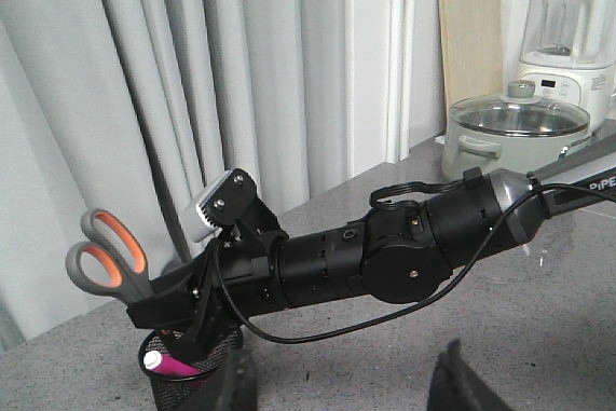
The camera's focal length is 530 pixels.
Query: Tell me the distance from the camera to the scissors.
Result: 42.8 cm
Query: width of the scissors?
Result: 5.9 cm
